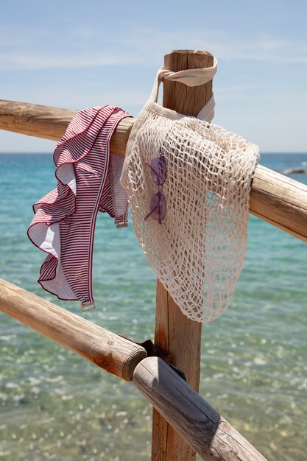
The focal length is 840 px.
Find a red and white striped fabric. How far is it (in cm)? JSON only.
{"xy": [79, 204], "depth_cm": 175.1}
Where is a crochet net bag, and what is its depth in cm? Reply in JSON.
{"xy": [191, 205], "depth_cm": 157.8}
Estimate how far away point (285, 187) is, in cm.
144.6
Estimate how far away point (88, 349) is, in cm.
184.4
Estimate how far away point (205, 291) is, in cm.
160.3
